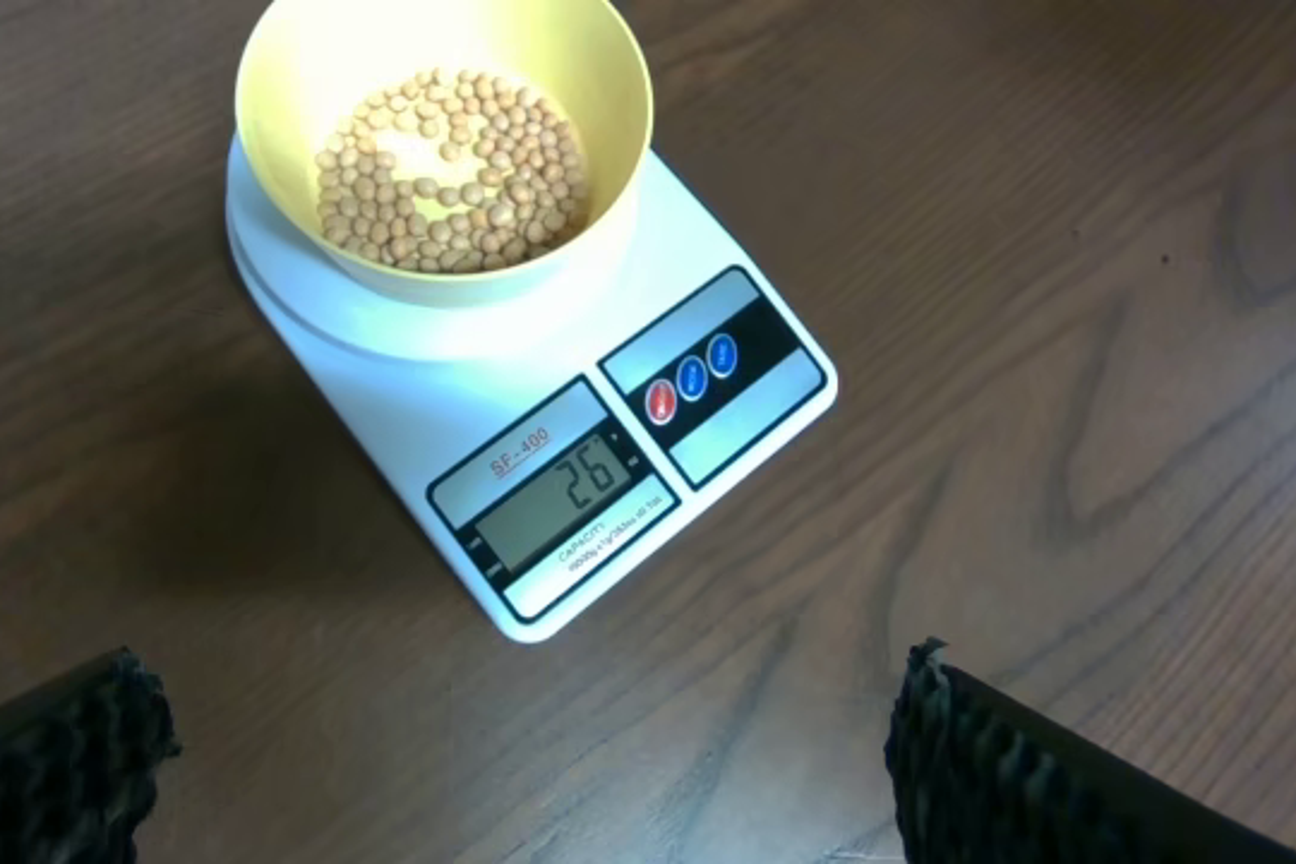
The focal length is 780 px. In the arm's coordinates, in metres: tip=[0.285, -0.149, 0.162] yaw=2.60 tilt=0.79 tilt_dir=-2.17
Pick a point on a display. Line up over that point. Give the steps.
Display: pixel (586, 476)
Going straight down, the gripper lands at: (498, 703)
Offset right in the image ≈ 0.027 m
Offset up in the image ≈ 0.072 m
Image right, in the arm's axes = (cos(yaw), sin(yaw)) = (cos(2.60), sin(2.60)) = (-0.857, 0.516)
Image up, in the arm's axes = (-sin(yaw), cos(yaw)) = (-0.516, -0.857)
Move = offset right × image right + offset up × image up = 0.027 × (-0.857, 0.516) + 0.072 × (-0.516, -0.857) = (-0.060, -0.048) m
Goal = tip + move = (0.285, -0.149) + (-0.060, -0.048) = (0.225, -0.197) m
Distance to move = √((-0.060)² + (-0.048)²) = 0.077 m
Lined up already (within 0.02 m)? 0.077 ≥ 0.02, so no
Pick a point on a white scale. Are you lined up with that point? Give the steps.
White scale: pixel (560, 411)
Going straight down, the gripper lands at: (498, 703)
Offset right in the image ≈ 0.017 m
Offset up in the image ≈ 0.094 m
Image right, in the arm's axes = (cos(yaw), sin(yaw)) = (cos(2.60), sin(2.60)) = (-0.857, 0.516)
Image up, in the arm's axes = (-sin(yaw), cos(yaw)) = (-0.516, -0.857)
Move = offset right × image right + offset up × image up = 0.017 × (-0.857, 0.516) + 0.094 × (-0.516, -0.857) = (-0.063, -0.072) m
Goal = tip + move = (0.285, -0.149) + (-0.063, -0.072) = (0.222, -0.221) m
Distance to move = √((-0.063)² + (-0.072)²) = 0.096 m
Lined up (within 0.02 m)? 0.096 ≥ 0.02, so no
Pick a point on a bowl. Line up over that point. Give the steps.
Bowl: pixel (334, 49)
Going straight down, the gripper lands at: (498, 703)
Offset right in the image ≈ -0.060 m
Offset up in the image ≈ 0.197 m
Image right, in the arm's axes = (cos(yaw), sin(yaw)) = (cos(2.60), sin(2.60)) = (-0.857, 0.516)
Image up, in the arm's axes = (-sin(yaw), cos(yaw)) = (-0.516, -0.857)
Move = offset right × image right + offset up × image up = -0.060 × (-0.857, 0.516) + 0.197 × (-0.516, -0.857) = (-0.050, -0.200) m
Goal = tip + move = (0.285, -0.149) + (-0.050, -0.200) = (0.235, -0.349) m
Distance to move = √((-0.050)² + (-0.200)²) = 0.206 m
Lined up already (within 0.02 m)? 0.206 ≥ 0.02, so no
